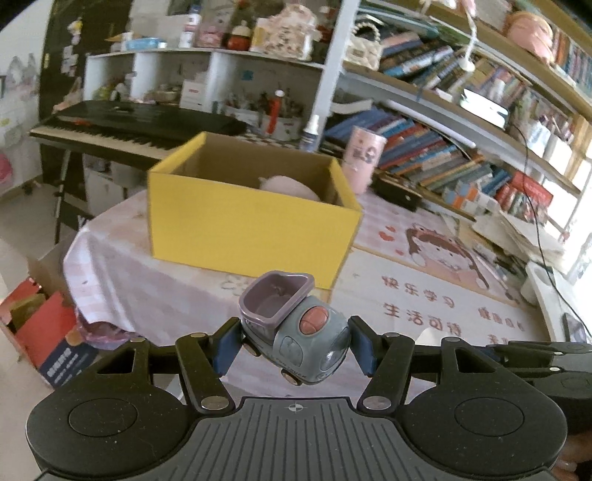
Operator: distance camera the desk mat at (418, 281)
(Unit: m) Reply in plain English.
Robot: Maybe 0.434 m.
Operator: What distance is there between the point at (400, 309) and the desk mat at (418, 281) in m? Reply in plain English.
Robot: Around 0.096 m, point to point.
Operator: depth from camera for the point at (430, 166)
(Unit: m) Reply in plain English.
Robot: Estimated at 0.781 m.
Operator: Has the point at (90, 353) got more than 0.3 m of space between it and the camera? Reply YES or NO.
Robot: YES
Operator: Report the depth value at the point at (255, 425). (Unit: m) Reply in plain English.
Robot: Roughly 0.053 m.
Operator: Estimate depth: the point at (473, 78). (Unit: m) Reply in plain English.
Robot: 0.587 m from the camera.
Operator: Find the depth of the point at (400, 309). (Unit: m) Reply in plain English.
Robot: Roughly 0.365 m from the viewpoint.
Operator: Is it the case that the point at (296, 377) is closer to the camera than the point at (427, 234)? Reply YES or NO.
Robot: YES
